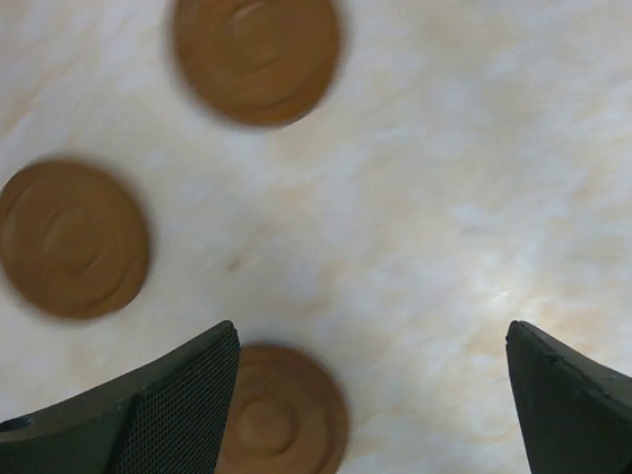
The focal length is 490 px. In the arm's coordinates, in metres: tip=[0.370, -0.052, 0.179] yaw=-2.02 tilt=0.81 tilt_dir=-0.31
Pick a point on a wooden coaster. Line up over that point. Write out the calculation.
Wooden coaster: at (72, 240)
Going straight down, the gripper lands at: (409, 286)
Error right in the image ~ -0.220 m
Error up in the image ~ 0.027 m
Image right, in the arm's axes = (cos(yaw), sin(yaw)) = (cos(-2.02), sin(-2.02)) = (-0.434, -0.901)
Image up, in the arm's axes = (-sin(yaw), cos(yaw)) = (0.901, -0.434)
Move = error right * image right + error up * image up = -0.220 * (-0.434, -0.901) + 0.027 * (0.901, -0.434) = (0.120, 0.187) m
Target = tip + move = (0.370, -0.052) + (0.120, 0.187) = (0.490, 0.135) m
Length of the move = sqrt(0.120**2 + 0.187**2) = 0.222 m
Lined up already (within 0.02 m)? 0.222 >= 0.02, so no
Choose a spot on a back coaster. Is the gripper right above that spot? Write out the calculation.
Back coaster: at (256, 45)
Going straight down, the gripper lands at: (409, 286)
Error right in the image ~ -0.093 m
Error up in the image ~ 0.146 m
Image right, in the arm's axes = (cos(yaw), sin(yaw)) = (cos(-2.02), sin(-2.02)) = (-0.434, -0.901)
Image up, in the arm's axes = (-sin(yaw), cos(yaw)) = (0.901, -0.434)
Move = error right * image right + error up * image up = -0.093 * (-0.434, -0.901) + 0.146 * (0.901, -0.434) = (0.172, 0.020) m
Target = tip + move = (0.370, -0.052) + (0.172, 0.020) = (0.542, -0.032) m
Length of the move = sqrt(0.172**2 + 0.020**2) = 0.173 m
Lined up (within 0.02 m)? 0.173 >= 0.02, so no
